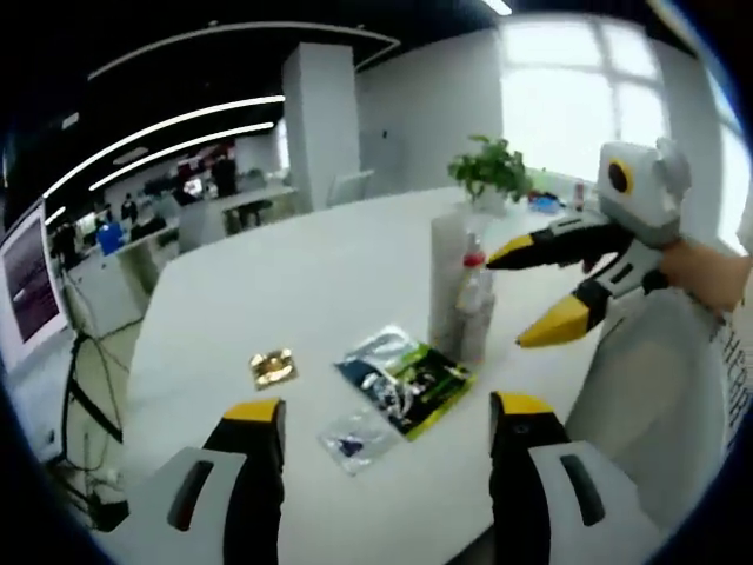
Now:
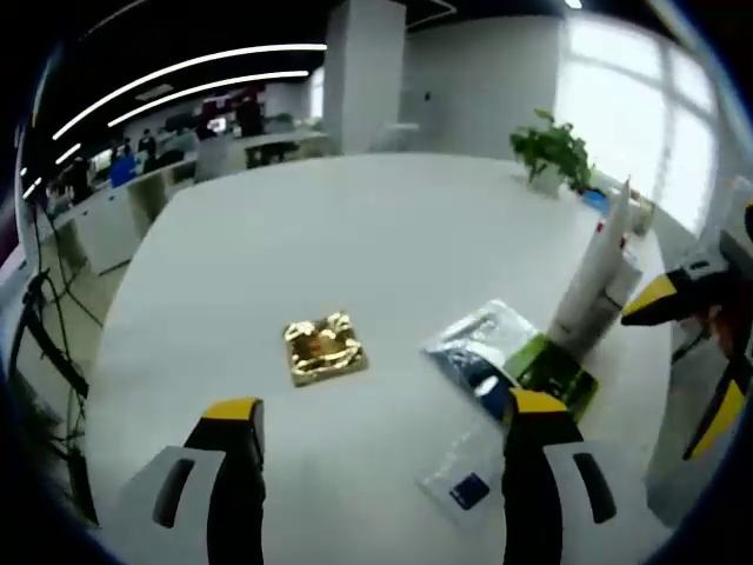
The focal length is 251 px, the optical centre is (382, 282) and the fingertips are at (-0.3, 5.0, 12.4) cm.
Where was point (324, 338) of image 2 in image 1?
[274, 362]
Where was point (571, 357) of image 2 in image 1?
[448, 359]
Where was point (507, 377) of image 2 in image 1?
[385, 375]
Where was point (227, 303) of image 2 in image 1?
[216, 347]
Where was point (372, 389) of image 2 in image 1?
[299, 388]
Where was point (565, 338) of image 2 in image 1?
[438, 344]
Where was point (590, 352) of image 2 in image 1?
[463, 352]
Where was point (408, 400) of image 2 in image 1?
[319, 392]
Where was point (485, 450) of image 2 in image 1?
[363, 420]
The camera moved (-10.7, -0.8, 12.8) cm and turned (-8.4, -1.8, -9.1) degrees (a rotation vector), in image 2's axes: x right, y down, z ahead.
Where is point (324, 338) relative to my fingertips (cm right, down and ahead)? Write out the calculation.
In image 1: (274, 362)
Lens distortion: too large to triangulate
Estimated depth ≈ 21.5 cm
Right of the camera ≈ -5.2 cm
Down from the camera ≈ 5.0 cm
Offset = (right, down, depth) - fingertips = (-5.2, 5.0, 21.5) - (-0.3, 5.0, 12.4) = (-4.9, 0.0, 9.1) cm
Between the fingers? no
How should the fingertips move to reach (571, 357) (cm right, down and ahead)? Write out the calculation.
In image 1: (448, 359)
Lens distortion: too large to triangulate
Estimated depth ≈ 19.5 cm
Right of the camera ≈ 19.4 cm
Down from the camera ≈ 7.7 cm
Offset = (right, down, depth) - fingertips = (19.4, 7.7, 19.5) - (-0.3, 5.0, 12.4) = (19.7, 2.7, 7.1) cm
Between the fingers? no
